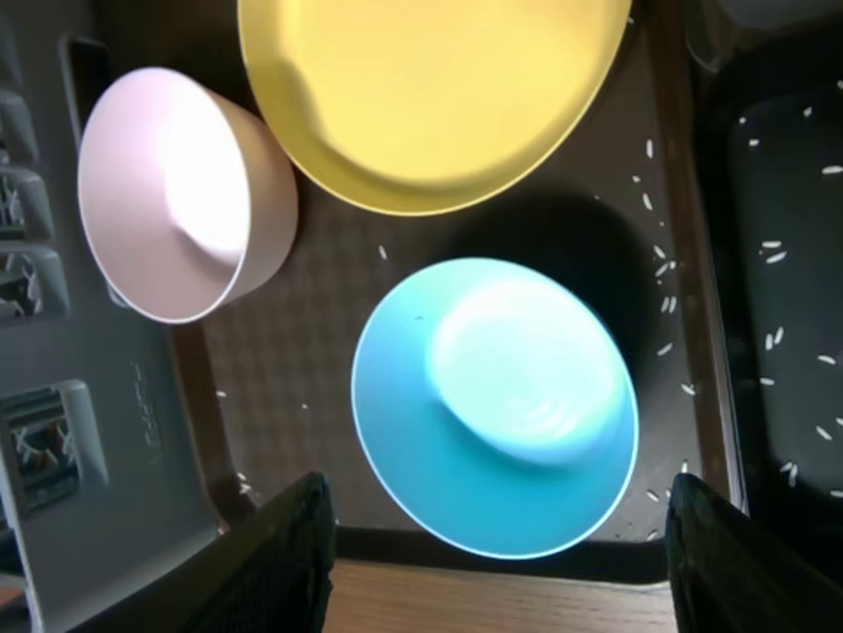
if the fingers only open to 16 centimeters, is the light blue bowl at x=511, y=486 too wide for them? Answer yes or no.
no
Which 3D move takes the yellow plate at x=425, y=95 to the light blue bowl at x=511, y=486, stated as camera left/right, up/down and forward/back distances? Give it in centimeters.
right 3.9, down 17.5, back 0.1
